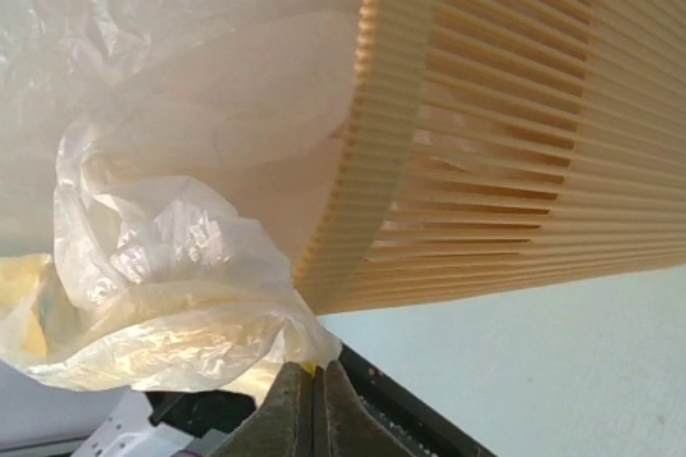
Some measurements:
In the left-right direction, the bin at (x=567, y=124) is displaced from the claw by 8.0 centimeters right.
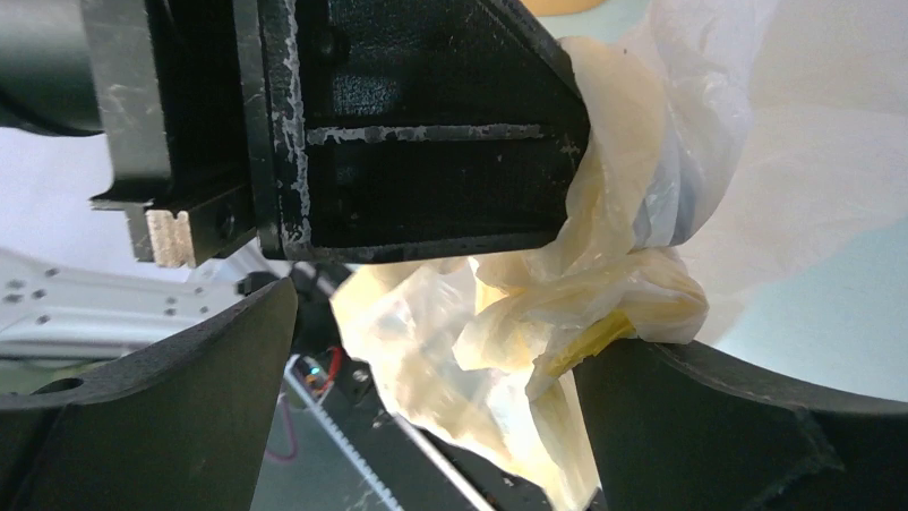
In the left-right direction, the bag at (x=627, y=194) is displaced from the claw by 4.1 centimeters right.
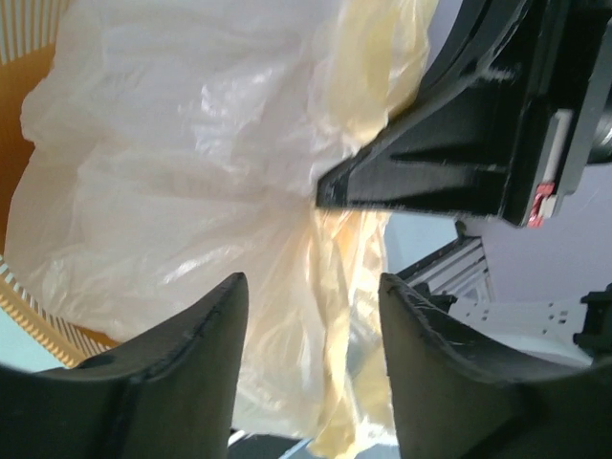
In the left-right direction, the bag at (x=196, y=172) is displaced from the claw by 5.1 centimeters left.
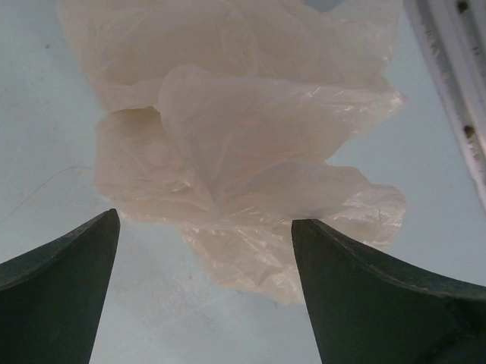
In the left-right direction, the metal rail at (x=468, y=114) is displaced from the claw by 19.0 centimeters right.
